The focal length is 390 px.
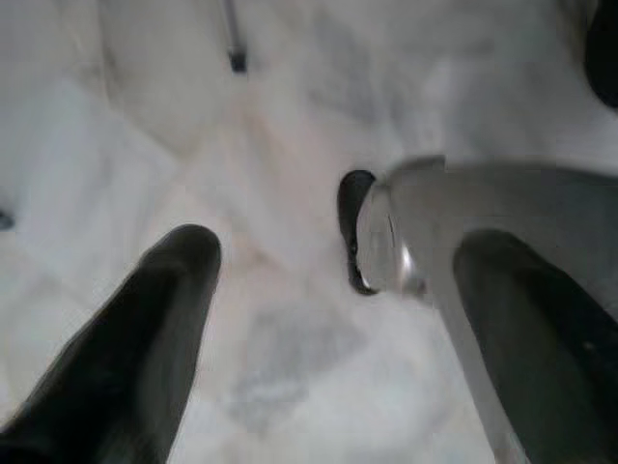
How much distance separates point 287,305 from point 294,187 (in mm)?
192

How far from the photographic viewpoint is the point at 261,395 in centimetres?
64.3

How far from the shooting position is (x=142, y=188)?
2.043 ft

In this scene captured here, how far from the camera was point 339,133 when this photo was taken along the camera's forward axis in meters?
0.616

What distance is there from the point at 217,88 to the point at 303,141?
160 mm

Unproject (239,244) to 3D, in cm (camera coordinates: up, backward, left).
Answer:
(-1.8, -63.5, 11.1)

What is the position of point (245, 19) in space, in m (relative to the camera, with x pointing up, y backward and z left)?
(0.335, -0.612, 0.098)

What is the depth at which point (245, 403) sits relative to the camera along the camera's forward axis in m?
0.643

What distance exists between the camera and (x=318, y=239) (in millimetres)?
629

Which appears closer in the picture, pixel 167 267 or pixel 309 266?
pixel 167 267

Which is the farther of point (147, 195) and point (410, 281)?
point (147, 195)

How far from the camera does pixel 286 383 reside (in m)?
0.642

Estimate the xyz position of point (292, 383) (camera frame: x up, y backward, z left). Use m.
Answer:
(-0.248, -0.641, 0.026)

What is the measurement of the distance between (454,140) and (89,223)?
59.7cm

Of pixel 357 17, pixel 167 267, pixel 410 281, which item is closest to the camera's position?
pixel 167 267

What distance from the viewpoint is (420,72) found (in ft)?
2.008

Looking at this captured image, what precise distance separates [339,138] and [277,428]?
48.4 cm

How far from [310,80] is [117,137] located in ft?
1.056

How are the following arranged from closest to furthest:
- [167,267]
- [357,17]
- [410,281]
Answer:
[167,267], [410,281], [357,17]

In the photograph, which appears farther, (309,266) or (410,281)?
(309,266)

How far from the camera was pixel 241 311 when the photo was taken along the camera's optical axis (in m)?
0.637

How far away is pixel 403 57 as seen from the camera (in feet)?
2.007

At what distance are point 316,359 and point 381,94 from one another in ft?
1.435
